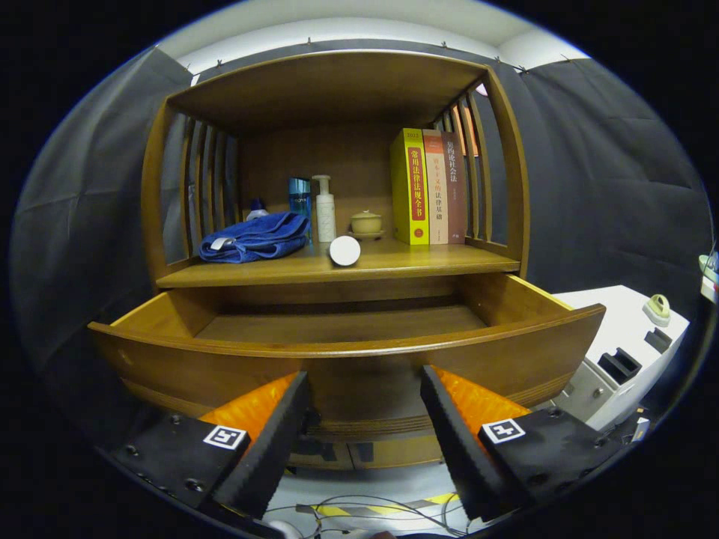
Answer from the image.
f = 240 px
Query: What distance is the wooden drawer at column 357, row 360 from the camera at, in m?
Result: Depth: 0.133m.
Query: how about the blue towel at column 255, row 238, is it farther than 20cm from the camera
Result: Yes.
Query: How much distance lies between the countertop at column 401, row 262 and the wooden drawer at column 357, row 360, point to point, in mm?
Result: About 195mm.
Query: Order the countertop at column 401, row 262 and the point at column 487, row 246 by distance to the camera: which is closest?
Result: That would be the countertop at column 401, row 262.
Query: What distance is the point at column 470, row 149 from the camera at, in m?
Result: Roughly 0.360m from the viewpoint.
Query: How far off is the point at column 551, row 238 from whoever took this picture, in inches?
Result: The camera is 33.2in from the point at column 551, row 238.
